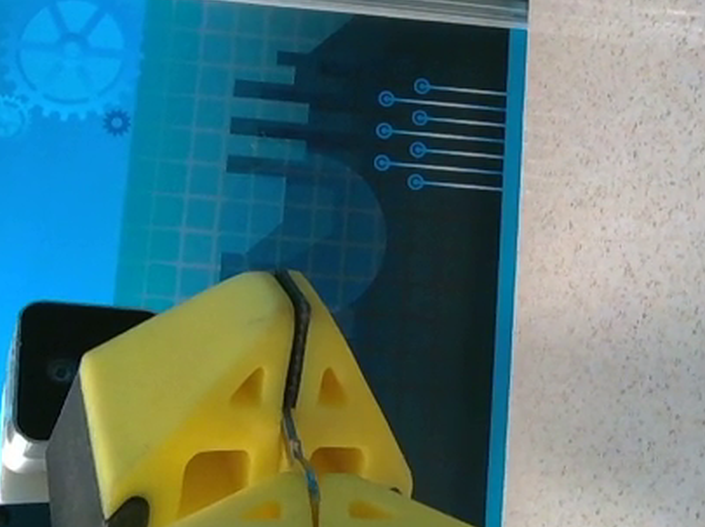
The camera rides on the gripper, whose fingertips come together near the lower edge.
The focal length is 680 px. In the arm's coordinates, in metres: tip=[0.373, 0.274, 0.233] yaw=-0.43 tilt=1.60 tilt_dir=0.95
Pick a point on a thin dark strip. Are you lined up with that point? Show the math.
Thin dark strip: pixel (293, 399)
Where the gripper would land if lowered vertically: (317, 510)
Gap right in the picture ≈ 0.011 m (as if seen from straight overhead; perspective puts the point's pixel left of the landing spot)
Gap up in the picture ≈ 0.012 m
Picture right, in the arm's axes = (cos(yaw), sin(yaw)) = (cos(-0.43), sin(-0.43)) = (0.909, -0.417)
Picture up, in the arm's axes = (-sin(yaw), cos(yaw)) = (0.417, 0.909)
Move = gap right × picture right + gap up × picture up = 0.011 × (0.909, -0.417) + 0.012 × (0.417, 0.909) = (0.015, 0.006) m
Goal = tip + move = (0.373, 0.274) + (0.015, 0.006) = (0.388, 0.280) m
Distance to move = √(0.015² + 0.006²) = 0.016 m
Lined up (within 0.02 m)? 0.016 < 0.02, so yes
